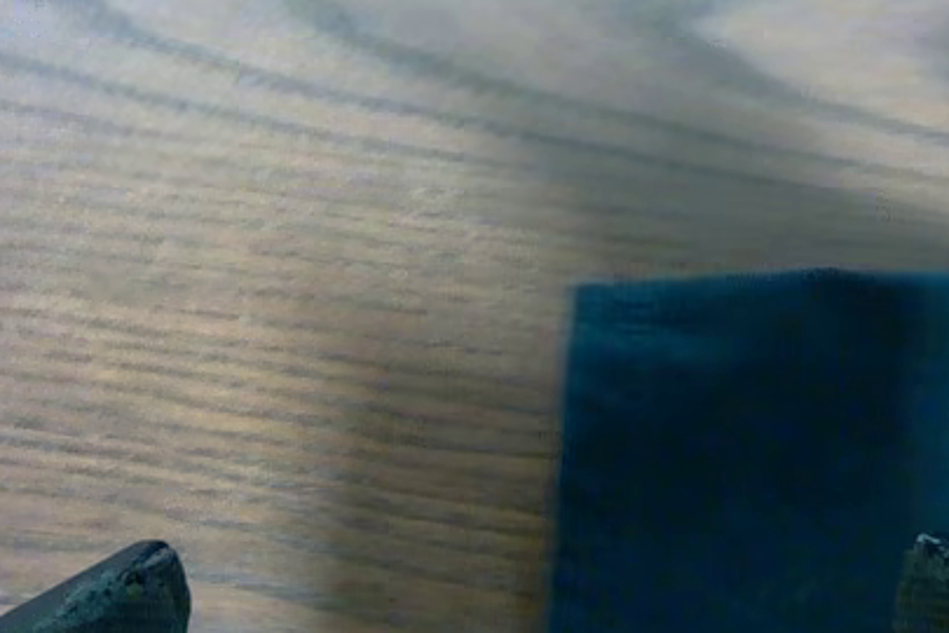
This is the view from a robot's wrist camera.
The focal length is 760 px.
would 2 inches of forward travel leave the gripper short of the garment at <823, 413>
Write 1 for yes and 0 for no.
1
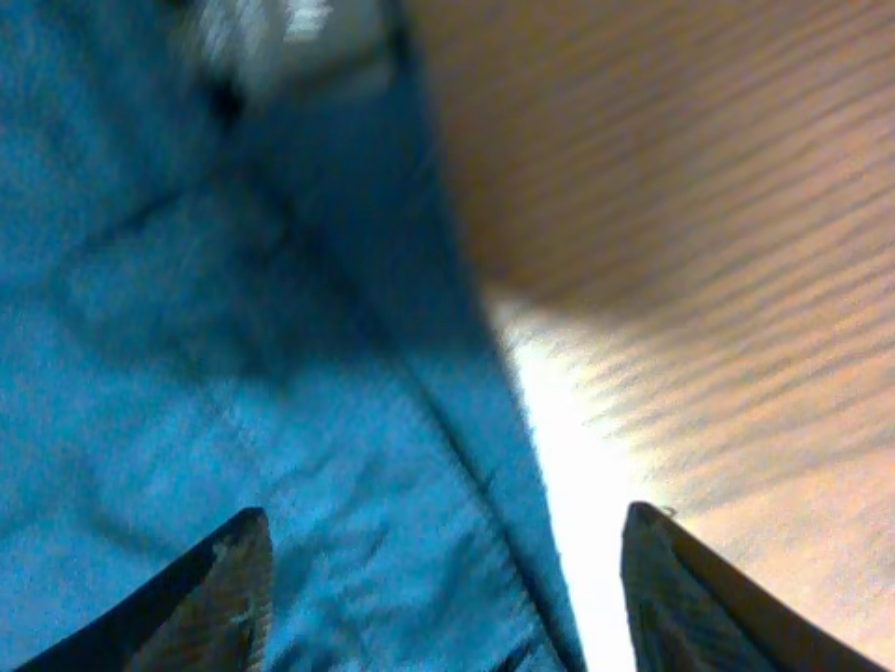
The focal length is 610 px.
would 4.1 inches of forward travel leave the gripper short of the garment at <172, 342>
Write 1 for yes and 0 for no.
0
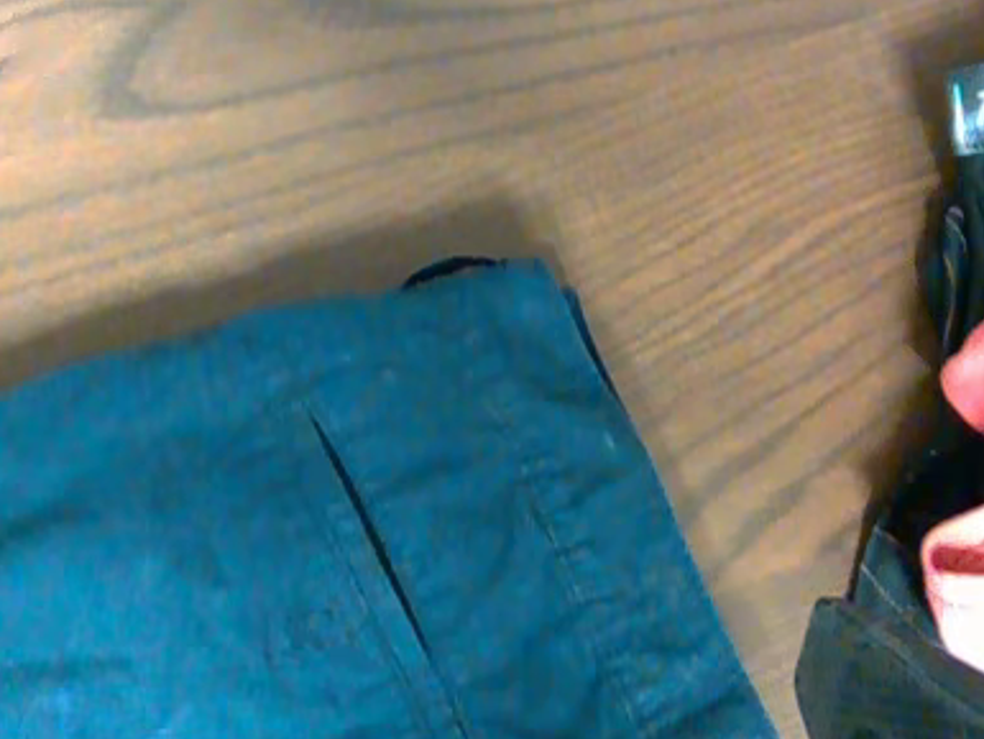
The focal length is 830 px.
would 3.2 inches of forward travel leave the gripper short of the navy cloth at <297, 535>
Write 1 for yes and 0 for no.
1
